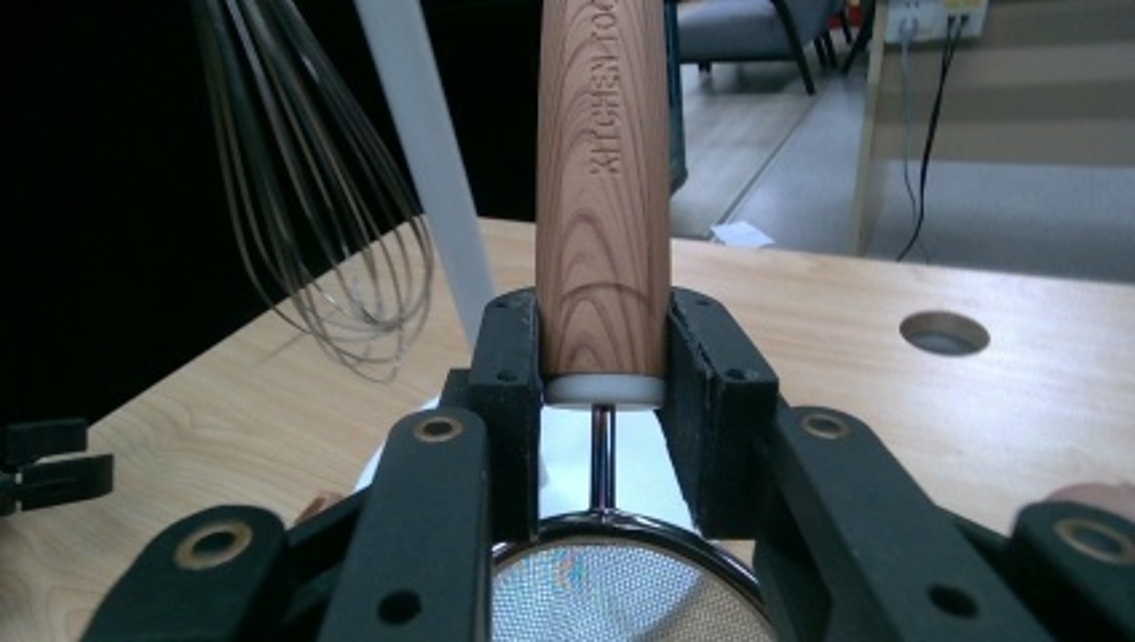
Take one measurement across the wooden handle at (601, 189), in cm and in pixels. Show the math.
True size ≈ 2.3 cm
Opposite edges: (539, 189), (667, 189)
Size in pixels = 667 - 539 = 128 px
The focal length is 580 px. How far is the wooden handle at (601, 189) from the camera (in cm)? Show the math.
Distance = focal length · true size / size in pixels = 580 · 2.3 / 128 = 10.4 cm
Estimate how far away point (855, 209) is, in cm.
149.2
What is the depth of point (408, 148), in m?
0.21
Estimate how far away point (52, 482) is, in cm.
31.2
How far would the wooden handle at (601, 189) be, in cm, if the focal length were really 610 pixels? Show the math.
Distance = focal length · true size / size in pixels = 610 · 2.3 / 128 = 11.0 cm
